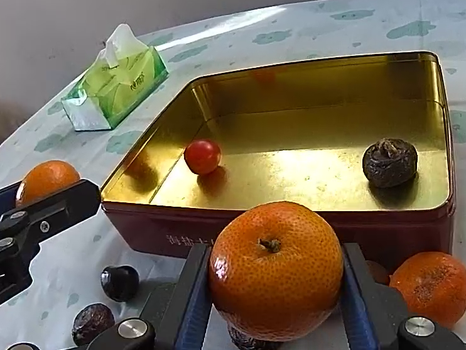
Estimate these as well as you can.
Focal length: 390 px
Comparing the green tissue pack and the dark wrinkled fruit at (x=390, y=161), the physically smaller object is the dark wrinkled fruit.
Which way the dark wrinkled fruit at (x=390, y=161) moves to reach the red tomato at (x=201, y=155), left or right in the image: left.
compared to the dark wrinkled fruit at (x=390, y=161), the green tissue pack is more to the left in this shot.
